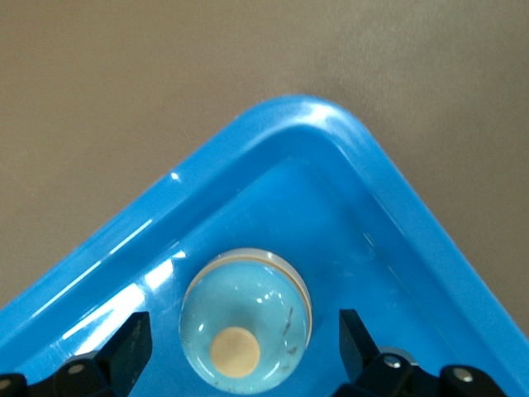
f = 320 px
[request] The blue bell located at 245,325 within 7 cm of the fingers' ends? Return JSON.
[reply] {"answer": true}
